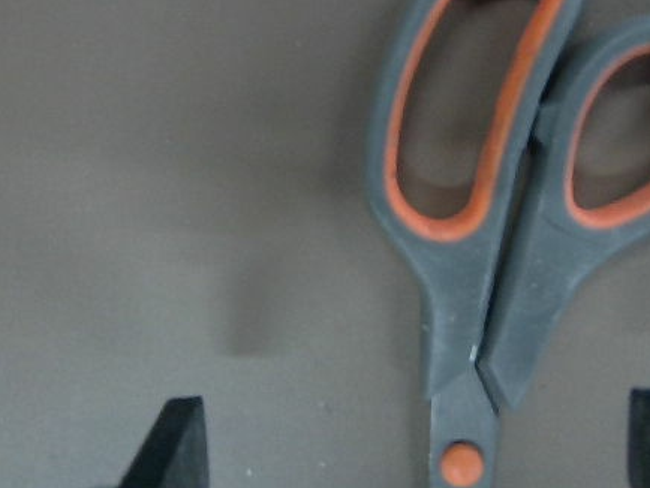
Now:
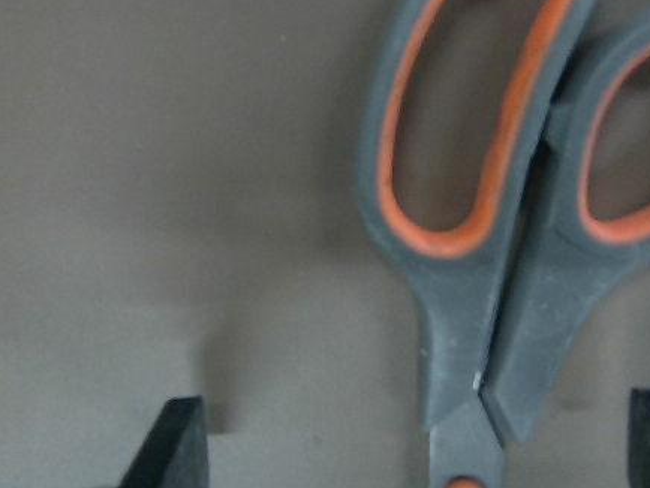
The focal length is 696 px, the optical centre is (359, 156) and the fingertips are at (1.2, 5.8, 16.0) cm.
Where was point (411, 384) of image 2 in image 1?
[414, 357]
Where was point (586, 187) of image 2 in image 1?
[571, 179]
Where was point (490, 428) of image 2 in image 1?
[485, 396]
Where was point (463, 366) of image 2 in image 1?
[461, 339]
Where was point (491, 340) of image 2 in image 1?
[487, 316]
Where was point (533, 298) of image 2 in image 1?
[525, 279]
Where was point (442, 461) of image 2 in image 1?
[442, 427]
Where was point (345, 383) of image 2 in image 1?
[353, 356]
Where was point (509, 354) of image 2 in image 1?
[503, 329]
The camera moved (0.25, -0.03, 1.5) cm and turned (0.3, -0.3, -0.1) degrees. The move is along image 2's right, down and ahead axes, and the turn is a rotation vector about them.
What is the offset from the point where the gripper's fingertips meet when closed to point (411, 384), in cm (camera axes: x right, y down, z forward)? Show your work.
Same point in image 1: (414, 357)
Lens distortion: small
Corrected for the turn = (414, 357) rotated by (-0.3, 0.3, 0.1) degrees = (417, 361)
Disparity in y = 361 - 384 = -23 px
Pixels from centre = 361 - 156 = 205 px
Depth = (focal length × move down - pixels from centre × move ahead) / disparity = (696 × (-0.03) - 205 × 1.5) / (-23) = (-20.88 - 307.5) / (-23) = -328.38 / (-23) = 14.3 cm
Right of the camera = (x - centre x) × depth / focal length = (411 - 359) × 14.3 / 696 = 1.1 cm
Down from the camera = (y - centre y) × depth / focal length = (384 - 156) × 14.3 / 696 = 4.7 cm
Offset = (right, down, depth) - fingertips = (1.1, 4.7, 14.3) - (1.2, 5.8, 16.0) = (-0.1, -1.1, -1.7) cm
Would closing now pinch that exact spot? maybe
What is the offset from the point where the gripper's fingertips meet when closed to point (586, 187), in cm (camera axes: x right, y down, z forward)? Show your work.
Same point in image 1: (571, 179)
Lens distortion: small
Corrected for the turn = (571, 179) rotated by (-0.3, 0.3, 0.1) degrees = (575, 183)
Disparity in x = 575 - 586 = -11 px
Pixels from centre = 575 - 359 = 216 px
Depth = (focal length × move right - pixels from centre × move ahead) / disparity = (696 × 0.25 - 216 × 1.5) / (-11) = (174 - 324) / (-11) = -150 / (-11) = 13.6 cm
Right of the camera = (x - centre x) × depth / focal length = (586 - 359) × 13.6 / 696 = 4.4 cm
Down from the camera = (y - centre y) × depth / focal length = (187 - 156) × 13.6 / 696 = 0.6 cm
Offset = (right, down, depth) - fingertips = (4.4, 0.6, 13.6) - (1.2, 5.8, 16.0) = (3.2, -5.2, -2.4) cm
Would closing now pinch that exact spot? no
